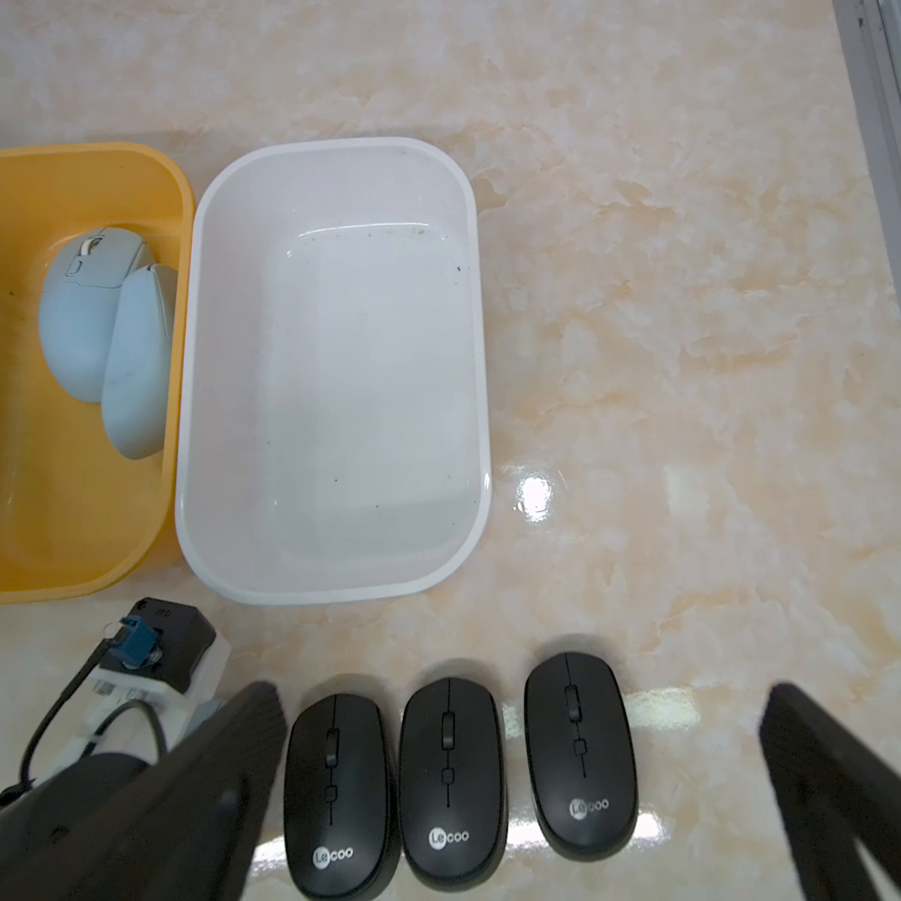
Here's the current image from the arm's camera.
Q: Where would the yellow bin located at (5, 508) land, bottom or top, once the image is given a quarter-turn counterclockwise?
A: bottom
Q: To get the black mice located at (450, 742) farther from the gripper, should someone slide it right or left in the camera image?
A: left
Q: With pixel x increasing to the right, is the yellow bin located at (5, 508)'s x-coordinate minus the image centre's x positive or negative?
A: negative
